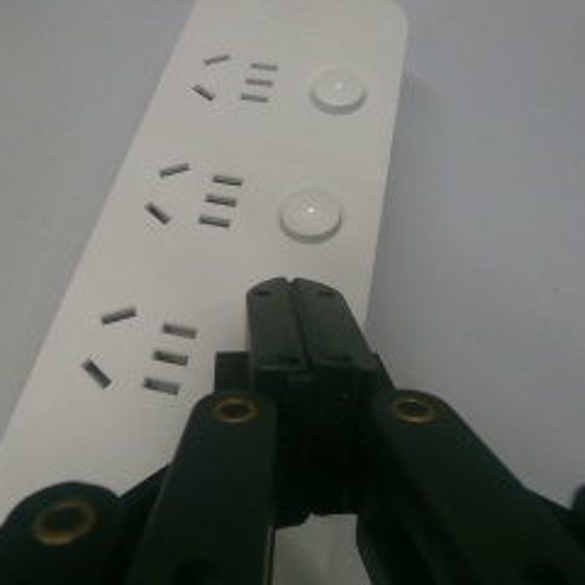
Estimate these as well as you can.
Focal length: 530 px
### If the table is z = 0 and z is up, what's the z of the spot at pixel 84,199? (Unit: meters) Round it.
0.00 meters.

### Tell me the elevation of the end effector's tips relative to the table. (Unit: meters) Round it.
0.03 meters.

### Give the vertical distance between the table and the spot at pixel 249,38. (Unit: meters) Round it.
0.03 meters.

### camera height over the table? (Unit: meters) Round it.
0.14 meters.

